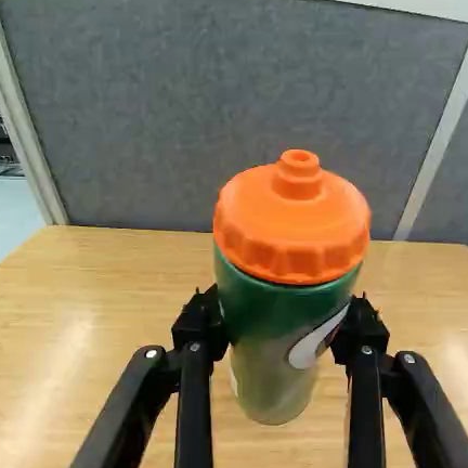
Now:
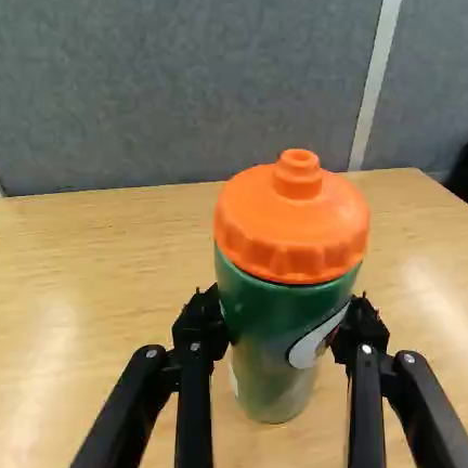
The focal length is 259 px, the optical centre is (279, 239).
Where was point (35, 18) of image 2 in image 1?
[130, 82]
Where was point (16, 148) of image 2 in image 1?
[89, 186]
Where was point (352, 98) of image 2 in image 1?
[408, 173]
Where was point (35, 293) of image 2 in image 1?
[83, 338]
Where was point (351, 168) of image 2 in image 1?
[397, 237]
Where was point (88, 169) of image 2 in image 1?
[147, 210]
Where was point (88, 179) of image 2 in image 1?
[145, 219]
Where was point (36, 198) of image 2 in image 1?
[96, 232]
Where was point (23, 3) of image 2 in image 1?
[121, 68]
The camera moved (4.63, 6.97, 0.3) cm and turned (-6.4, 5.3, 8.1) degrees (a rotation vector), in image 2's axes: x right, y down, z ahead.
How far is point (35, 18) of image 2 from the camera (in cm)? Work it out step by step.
Same point in image 1: (130, 82)
Lens distortion: too large to triangulate
Depth by eye ≈ 40.5 cm
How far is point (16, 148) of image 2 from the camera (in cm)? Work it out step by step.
Same point in image 1: (89, 186)
Lens distortion: too large to triangulate
Depth by eye ≈ 51.4 cm
